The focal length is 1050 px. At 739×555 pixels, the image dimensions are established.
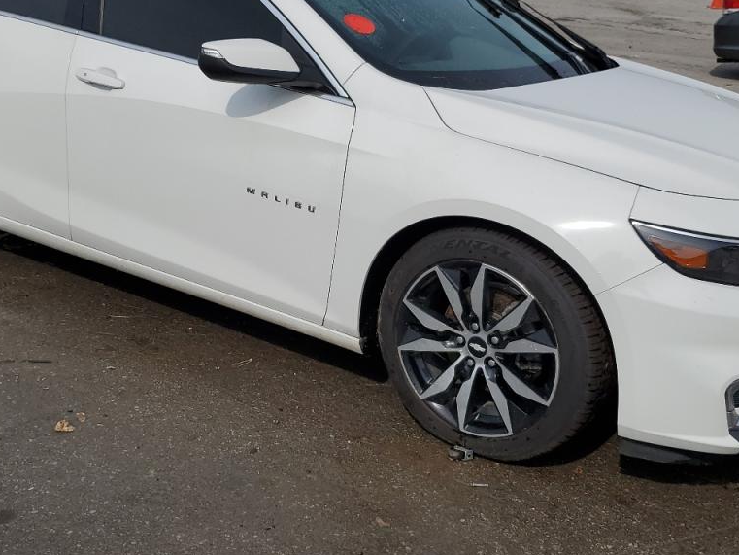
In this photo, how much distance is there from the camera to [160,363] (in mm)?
4043

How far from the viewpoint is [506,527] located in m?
3.10

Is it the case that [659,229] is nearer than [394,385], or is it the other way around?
[659,229]

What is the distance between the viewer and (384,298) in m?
3.46

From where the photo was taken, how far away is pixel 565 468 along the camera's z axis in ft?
11.4

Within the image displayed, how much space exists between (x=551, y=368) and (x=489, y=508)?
0.46 meters

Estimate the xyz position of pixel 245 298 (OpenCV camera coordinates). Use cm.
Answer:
(-45, 8, 379)

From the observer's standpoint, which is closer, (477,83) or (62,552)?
(62,552)

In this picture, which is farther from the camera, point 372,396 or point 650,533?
point 372,396

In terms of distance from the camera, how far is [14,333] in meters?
4.23

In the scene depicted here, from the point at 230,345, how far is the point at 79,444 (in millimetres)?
947

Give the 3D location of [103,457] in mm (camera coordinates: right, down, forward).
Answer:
(-846, 570, 3345)

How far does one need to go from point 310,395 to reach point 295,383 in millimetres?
110

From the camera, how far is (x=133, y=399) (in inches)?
147

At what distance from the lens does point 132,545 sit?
2.90 metres

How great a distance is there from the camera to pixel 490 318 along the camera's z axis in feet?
10.8

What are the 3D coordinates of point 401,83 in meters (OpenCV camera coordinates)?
(0.10, -0.64, 3.43)

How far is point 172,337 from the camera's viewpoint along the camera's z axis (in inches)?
168

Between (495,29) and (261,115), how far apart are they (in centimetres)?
115

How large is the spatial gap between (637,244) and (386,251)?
0.84 metres

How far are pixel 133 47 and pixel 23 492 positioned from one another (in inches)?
67.6
